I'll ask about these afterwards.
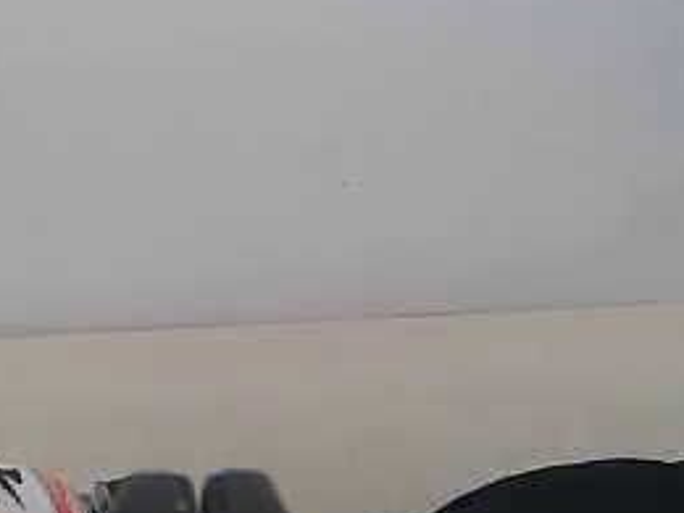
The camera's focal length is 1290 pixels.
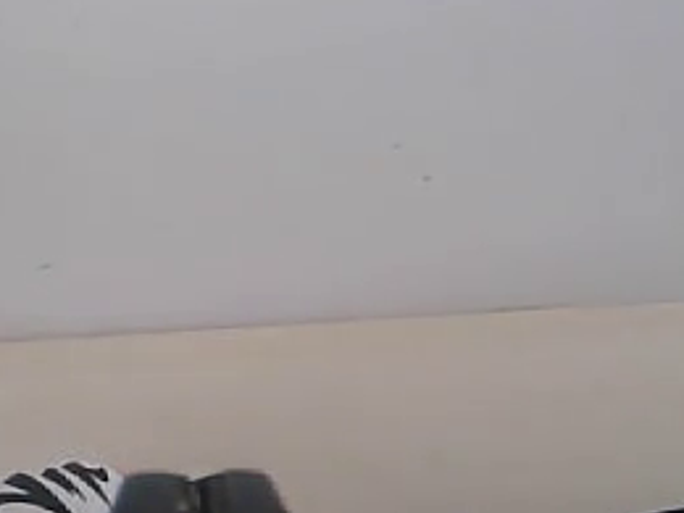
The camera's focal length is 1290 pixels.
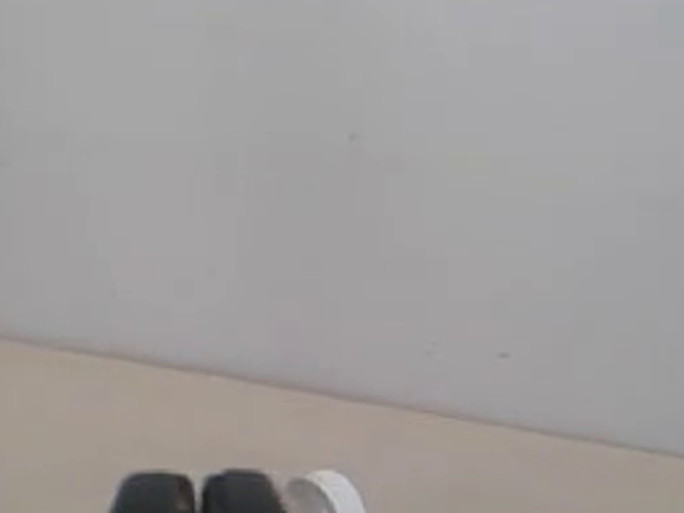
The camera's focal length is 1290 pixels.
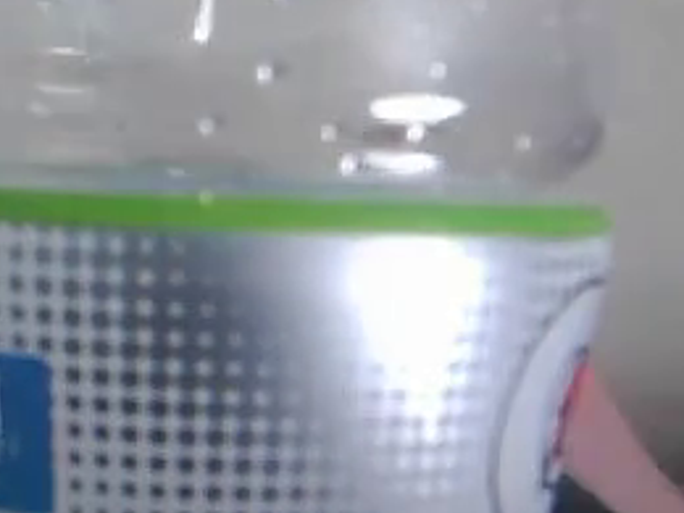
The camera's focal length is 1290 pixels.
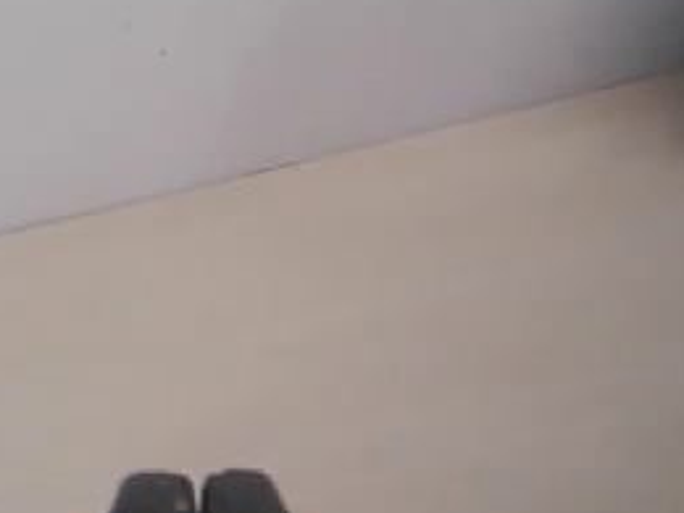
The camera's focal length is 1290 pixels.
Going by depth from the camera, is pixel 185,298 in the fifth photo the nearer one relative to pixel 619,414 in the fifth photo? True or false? False.
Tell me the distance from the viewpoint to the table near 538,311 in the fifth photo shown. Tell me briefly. 53.2 cm, roughly.
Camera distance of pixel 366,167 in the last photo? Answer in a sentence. That's 67.0 cm.
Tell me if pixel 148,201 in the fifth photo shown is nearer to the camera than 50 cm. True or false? False.
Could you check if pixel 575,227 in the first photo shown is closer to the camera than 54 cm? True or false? False.
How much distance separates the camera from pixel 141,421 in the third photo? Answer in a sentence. The camera is 71.0 cm from pixel 141,421 in the third photo.
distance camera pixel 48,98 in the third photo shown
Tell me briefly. Maybe 72.6 cm.
